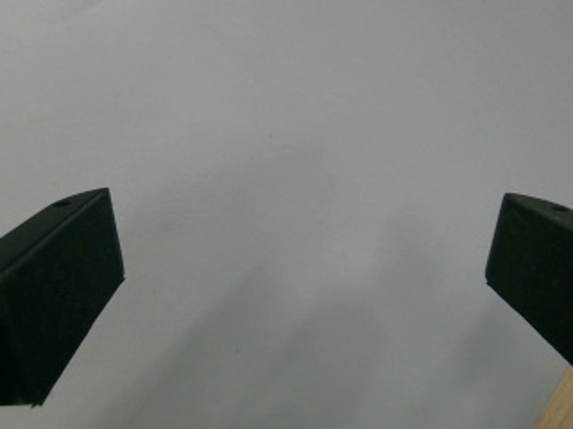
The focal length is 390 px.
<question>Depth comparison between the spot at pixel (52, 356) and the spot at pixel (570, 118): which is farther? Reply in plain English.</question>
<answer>The spot at pixel (570, 118), I'd say.</answer>
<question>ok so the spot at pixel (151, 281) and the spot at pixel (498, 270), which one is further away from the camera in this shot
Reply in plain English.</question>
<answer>I'd go with the spot at pixel (151, 281).</answer>
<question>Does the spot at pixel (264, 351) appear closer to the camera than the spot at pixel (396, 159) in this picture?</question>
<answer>yes</answer>
